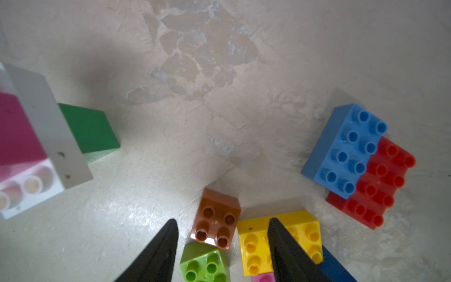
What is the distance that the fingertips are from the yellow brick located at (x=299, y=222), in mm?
67 mm

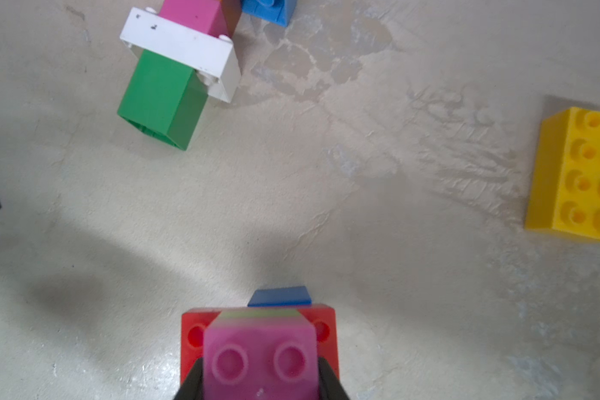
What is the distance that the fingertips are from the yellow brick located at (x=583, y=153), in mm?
202 mm

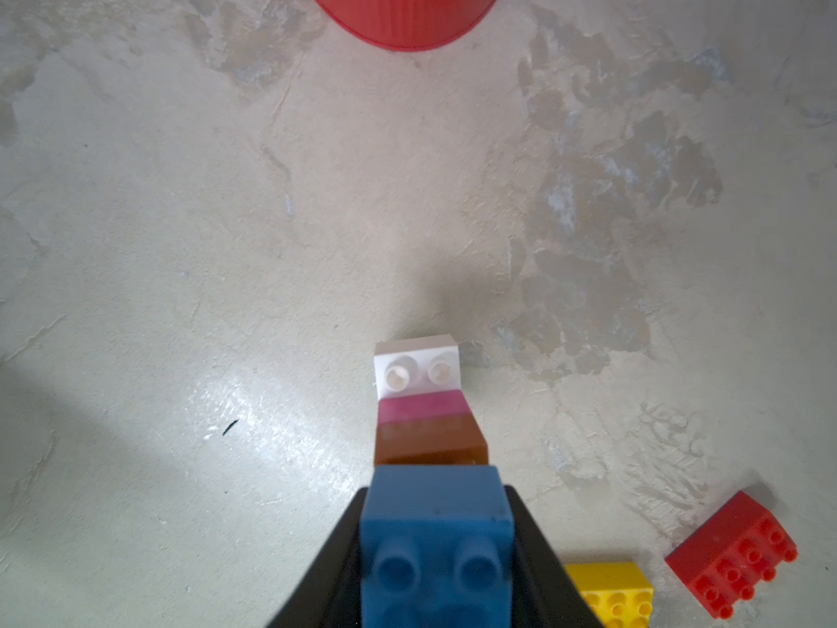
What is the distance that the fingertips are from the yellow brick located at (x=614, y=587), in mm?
182 mm

